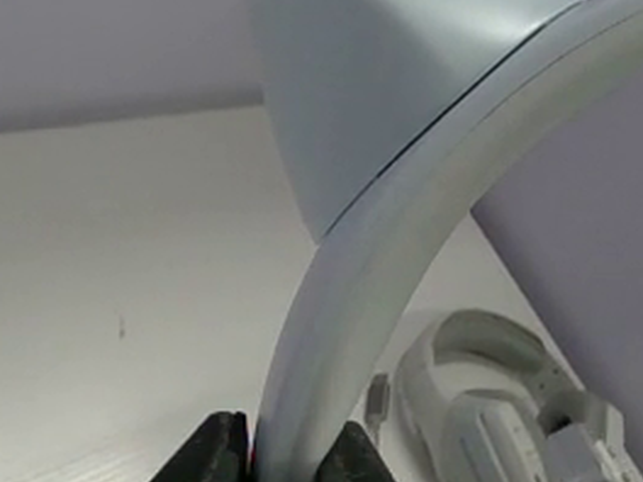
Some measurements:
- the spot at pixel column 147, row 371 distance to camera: 703 mm
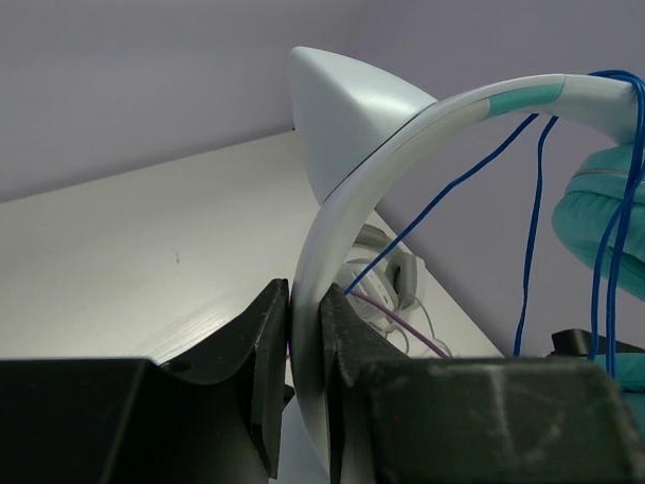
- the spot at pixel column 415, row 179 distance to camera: 856 mm
